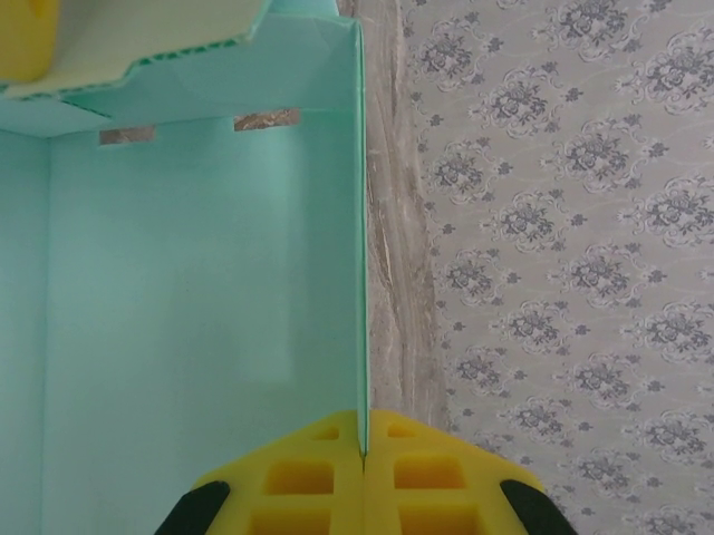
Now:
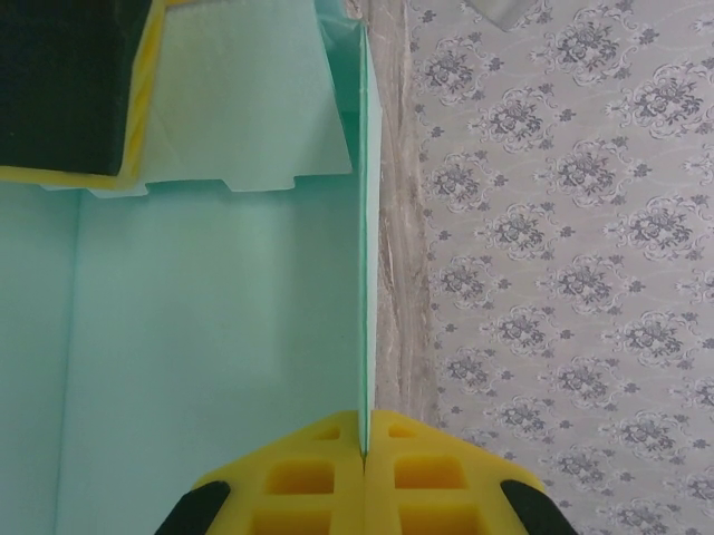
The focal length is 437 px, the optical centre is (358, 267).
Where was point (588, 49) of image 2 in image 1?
[594, 22]
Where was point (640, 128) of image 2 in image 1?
[655, 104]
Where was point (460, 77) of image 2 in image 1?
[457, 61]
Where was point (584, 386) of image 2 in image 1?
[603, 385]
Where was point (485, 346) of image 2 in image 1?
[496, 344]
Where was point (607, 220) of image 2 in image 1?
[621, 205]
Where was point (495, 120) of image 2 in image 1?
[497, 105]
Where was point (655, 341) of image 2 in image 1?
[679, 335]
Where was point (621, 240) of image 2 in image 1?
[638, 226]
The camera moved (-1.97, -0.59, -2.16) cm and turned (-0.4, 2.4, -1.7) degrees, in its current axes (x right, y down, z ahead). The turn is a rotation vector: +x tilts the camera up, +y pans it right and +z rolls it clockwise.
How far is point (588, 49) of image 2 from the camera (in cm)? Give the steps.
Match in image 1: (594, 22)
Lens distortion: small
Without the rotation = (594, 22) rotated by (0.4, -2.4, 1.7) degrees = (579, 30)
Disparity in y = 30 − 49 = -19 px
Pixels from centre = 30 − 267 = -237 px
Depth = (focal length × move down − pixels from centre × move ahead) ÷ disparity = (437 × (-0.59) − (-237) × (-2.16)) ÷ (-19) = (-257.83 − 511.92) ÷ (-19) = -769.75 ÷ (-19) = 40.5 cm
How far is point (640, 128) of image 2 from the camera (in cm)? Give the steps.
Match in image 1: (655, 104)
Lens distortion: small
Without the rotation = (655, 104) rotated by (0.4, -2.4, 1.7) degrees = (634, 113)
Disparity in y = 113 − 128 = -15 px
Pixels from centre = 113 − 267 = -154 px
Depth = (focal length × move down − pixels from centre × move ahead) ÷ disparity = (437 × (-0.59) − (-154) × (-2.16)) ÷ (-15) = (-257.83 − 332.64) ÷ (-15) = -590.47 ÷ (-15) = 39.4 cm
